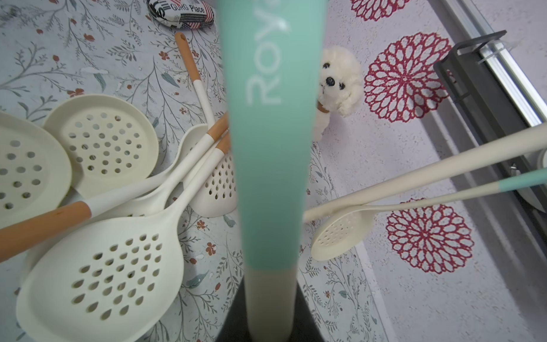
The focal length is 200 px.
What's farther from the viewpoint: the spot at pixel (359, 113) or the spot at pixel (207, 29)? The spot at pixel (359, 113)
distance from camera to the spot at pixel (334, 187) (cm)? Approx. 63.2 cm
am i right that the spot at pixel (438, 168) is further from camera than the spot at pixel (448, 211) No
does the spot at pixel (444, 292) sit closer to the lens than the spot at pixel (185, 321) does No
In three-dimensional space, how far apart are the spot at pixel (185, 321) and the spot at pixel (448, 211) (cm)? Approx. 57.8 cm
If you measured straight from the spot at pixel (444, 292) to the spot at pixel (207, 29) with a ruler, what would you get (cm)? Approx. 82.3 cm
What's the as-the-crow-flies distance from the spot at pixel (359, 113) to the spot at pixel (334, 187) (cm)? Approx. 22.5 cm
